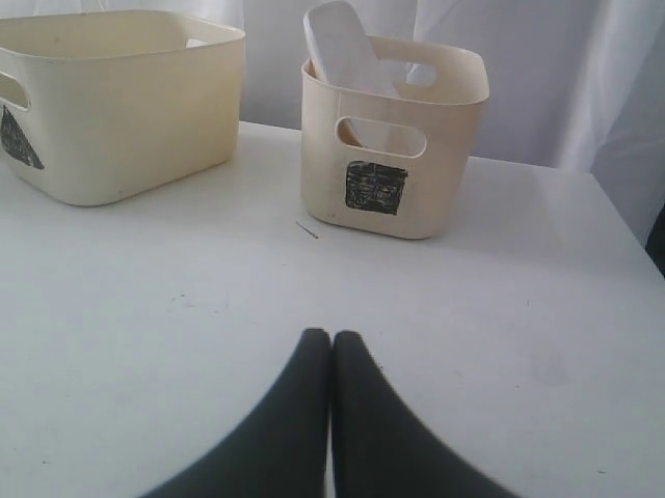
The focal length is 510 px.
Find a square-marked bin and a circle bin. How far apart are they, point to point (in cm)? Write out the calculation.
Square-marked bin: at (121, 101), depth ≈ 47.6 cm
Circle bin: at (396, 191), depth ≈ 49.9 cm
Difference across the image ≈ 27.0 cm
Depth difference = 49.9 − 47.6 = 2.3 cm
Total distance = √(difference across the image² + depth difference²) = √(27.0² + 2.3²) = 27.1 cm
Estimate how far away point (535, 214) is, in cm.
62.0
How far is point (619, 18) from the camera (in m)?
0.697
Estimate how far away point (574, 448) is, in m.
0.334
